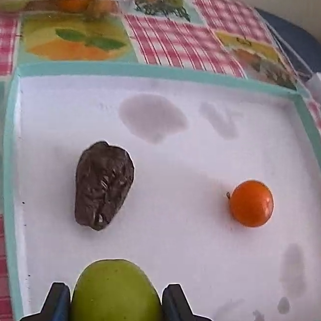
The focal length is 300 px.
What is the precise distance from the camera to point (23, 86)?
21.6cm

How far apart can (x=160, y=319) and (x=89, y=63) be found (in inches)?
7.62

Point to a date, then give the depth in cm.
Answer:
(104, 192), 18.2 cm

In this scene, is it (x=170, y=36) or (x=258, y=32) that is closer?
(x=170, y=36)

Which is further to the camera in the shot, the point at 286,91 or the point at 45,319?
the point at 286,91

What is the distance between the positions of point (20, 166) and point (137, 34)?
0.669 feet

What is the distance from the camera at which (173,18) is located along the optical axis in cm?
37.4

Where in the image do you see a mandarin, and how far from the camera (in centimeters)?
(251,203), 21.7 centimeters

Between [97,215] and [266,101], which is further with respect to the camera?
[266,101]

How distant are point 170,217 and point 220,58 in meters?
0.218

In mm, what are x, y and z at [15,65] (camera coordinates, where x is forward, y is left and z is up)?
(238, 126, 91)

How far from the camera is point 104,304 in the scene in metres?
0.095

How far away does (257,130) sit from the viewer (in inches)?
11.80

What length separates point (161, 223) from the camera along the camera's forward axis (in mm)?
213

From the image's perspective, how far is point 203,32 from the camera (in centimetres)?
38.0

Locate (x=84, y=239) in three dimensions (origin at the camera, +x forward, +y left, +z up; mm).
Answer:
(187, 50, -52)

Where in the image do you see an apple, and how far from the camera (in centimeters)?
(116,320), 9.2 centimeters

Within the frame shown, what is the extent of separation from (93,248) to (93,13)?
0.262 metres

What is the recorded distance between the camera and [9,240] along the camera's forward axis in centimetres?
14.5

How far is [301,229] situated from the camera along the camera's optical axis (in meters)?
0.262
